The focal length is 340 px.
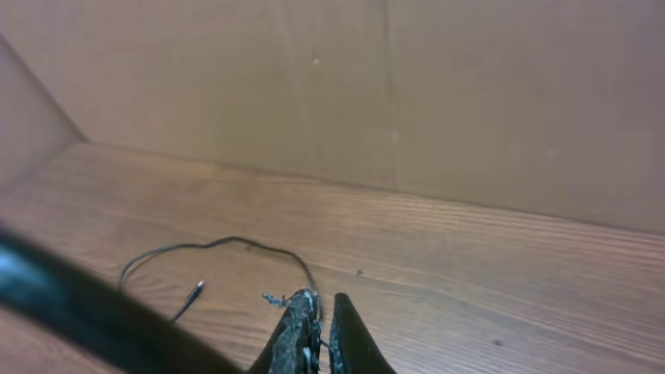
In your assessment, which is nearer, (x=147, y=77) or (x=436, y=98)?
(x=436, y=98)

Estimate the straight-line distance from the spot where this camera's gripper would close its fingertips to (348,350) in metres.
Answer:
0.033

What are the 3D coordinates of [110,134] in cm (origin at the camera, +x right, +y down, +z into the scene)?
(-53.0, -12.3, 81.0)

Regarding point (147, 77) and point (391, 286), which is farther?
point (147, 77)

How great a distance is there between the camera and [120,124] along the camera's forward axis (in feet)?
2.495

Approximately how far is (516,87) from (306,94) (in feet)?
0.887

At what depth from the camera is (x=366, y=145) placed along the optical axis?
0.512 m

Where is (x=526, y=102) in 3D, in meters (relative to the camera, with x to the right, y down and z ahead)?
(0.220, -0.093, 0.375)

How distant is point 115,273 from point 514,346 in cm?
58.1

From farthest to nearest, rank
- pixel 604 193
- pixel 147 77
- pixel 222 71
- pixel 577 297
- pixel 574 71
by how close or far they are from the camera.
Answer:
pixel 147 77, pixel 222 71, pixel 604 193, pixel 577 297, pixel 574 71

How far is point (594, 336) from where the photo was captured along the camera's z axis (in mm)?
353

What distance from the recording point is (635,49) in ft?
1.002

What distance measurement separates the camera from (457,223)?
0.484m

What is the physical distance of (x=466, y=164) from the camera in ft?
1.519

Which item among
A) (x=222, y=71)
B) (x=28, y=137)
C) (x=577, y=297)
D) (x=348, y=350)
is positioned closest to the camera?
(x=348, y=350)

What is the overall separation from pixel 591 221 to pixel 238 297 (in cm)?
48.9

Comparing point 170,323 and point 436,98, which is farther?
point 170,323

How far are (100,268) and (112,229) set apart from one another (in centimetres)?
8.9

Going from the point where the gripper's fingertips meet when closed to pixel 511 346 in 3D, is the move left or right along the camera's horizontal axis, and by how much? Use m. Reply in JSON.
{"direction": "right", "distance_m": 0.197}

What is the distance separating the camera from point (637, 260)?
398 mm

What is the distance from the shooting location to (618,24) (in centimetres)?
29.8

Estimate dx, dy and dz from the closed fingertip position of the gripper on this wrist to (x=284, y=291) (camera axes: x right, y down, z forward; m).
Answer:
(-0.062, 0.111, 0.368)

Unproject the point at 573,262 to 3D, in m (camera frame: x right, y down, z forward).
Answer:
(0.300, 0.095, 0.412)

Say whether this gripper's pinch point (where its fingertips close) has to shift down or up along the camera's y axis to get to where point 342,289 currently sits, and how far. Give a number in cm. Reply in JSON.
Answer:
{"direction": "down", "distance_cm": 10.4}

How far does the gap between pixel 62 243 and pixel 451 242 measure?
689 mm

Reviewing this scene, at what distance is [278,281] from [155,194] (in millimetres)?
362

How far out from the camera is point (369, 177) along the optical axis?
1.827ft
